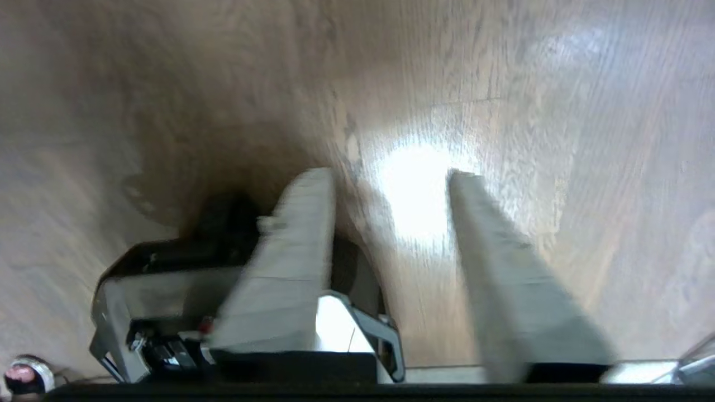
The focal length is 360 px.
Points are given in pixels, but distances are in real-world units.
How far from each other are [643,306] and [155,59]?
1.17m

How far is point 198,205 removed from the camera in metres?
0.76

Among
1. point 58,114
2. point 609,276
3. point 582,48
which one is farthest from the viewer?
point 609,276

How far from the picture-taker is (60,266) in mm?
897

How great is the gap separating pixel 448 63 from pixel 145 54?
1.642ft

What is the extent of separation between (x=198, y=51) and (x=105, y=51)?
0.521ft

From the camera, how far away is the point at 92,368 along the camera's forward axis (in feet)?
3.72

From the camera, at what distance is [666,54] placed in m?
0.55

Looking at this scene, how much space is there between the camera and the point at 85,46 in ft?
1.94

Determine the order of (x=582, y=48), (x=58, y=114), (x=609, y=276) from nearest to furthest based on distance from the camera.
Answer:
(x=582, y=48)
(x=58, y=114)
(x=609, y=276)

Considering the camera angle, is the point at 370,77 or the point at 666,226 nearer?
the point at 370,77

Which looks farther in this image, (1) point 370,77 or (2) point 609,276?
(2) point 609,276

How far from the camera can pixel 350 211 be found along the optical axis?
751mm

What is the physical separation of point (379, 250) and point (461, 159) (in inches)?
10.69

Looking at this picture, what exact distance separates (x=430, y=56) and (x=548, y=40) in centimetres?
18.1

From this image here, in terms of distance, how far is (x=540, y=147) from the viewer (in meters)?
0.65

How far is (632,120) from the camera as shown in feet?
2.00

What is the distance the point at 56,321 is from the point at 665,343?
166.7 centimetres

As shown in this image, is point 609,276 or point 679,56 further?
point 609,276

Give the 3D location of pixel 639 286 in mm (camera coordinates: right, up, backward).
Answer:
(656, -191, -822)

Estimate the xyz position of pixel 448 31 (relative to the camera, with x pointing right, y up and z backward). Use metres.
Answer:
(0.141, 0.266, -0.549)

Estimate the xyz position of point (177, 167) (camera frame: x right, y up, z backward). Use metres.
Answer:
(-0.357, 0.074, -0.715)

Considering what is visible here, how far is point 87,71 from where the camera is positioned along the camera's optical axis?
2.023 feet
